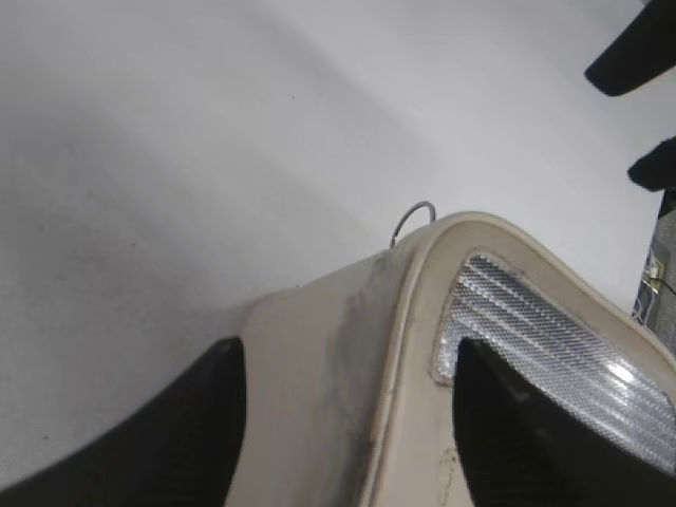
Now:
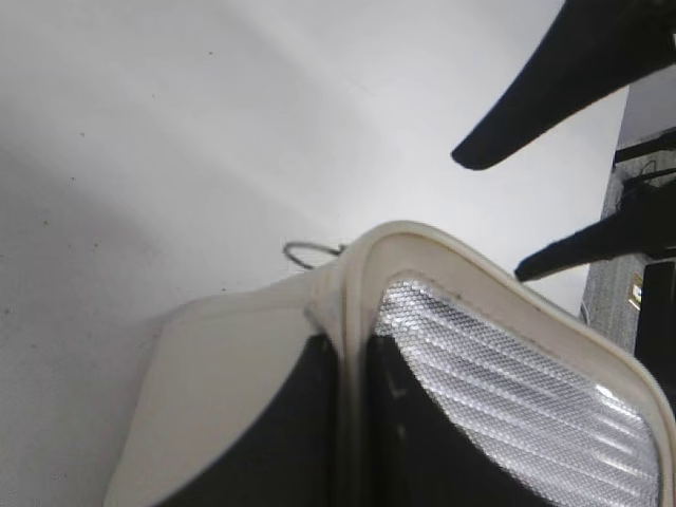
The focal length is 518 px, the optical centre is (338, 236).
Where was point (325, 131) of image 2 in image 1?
[398, 175]
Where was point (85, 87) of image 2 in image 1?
[214, 141]
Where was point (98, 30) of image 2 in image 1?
[225, 98]
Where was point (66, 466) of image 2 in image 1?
hidden
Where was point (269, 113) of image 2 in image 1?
[351, 160]
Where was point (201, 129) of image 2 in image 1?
[297, 173]
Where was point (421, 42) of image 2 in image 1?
[484, 99]
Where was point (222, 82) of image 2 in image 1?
[314, 136]
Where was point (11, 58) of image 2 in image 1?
[164, 120]
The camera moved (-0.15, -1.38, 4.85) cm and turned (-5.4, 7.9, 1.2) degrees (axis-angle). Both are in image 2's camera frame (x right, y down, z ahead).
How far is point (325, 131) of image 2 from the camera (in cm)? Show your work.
Match in image 1: (398, 175)
Lens distortion: small
Corrected for the turn = (398, 175) rotated by (5.4, -7.9, -1.2) degrees = (325, 125)
Parallax in y = 125 − 131 = -6 px, too small to triangulate
Estimated depth ≈ 28.7 cm
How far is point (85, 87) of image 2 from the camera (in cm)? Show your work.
Match in image 1: (214, 141)
Lens distortion: small
Corrected for the turn = (214, 141) rotated by (5.4, -7.9, -1.2) degrees = (129, 87)
Parallax in x = 129 − 85 = 44 px
Pixels from centre = 129 − 338 = -209 px
Depth = (focal length × move right − pixels from centre × move ahead) / parallax = (518 × (-0.15) − (-209) × 4.85) / 44 = (-77.7 − (-1013.65)) / 44 = 935.95 / 44 = 21.3 cm
